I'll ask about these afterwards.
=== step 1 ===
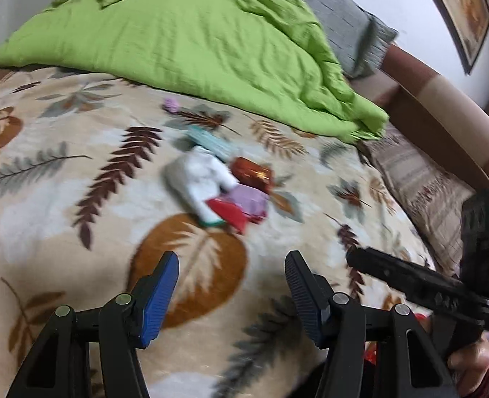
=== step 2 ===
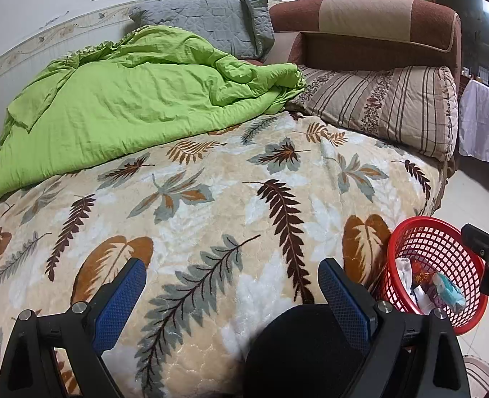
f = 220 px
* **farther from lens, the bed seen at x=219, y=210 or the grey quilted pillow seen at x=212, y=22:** grey quilted pillow
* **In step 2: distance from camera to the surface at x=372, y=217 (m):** 0.311
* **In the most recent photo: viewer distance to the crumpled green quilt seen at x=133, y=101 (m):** 0.586
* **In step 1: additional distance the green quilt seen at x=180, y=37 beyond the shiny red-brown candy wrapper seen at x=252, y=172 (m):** 0.077
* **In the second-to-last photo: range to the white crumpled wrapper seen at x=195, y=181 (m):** 0.248
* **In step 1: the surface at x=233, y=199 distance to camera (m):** 0.256
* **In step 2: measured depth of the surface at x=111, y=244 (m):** 0.285
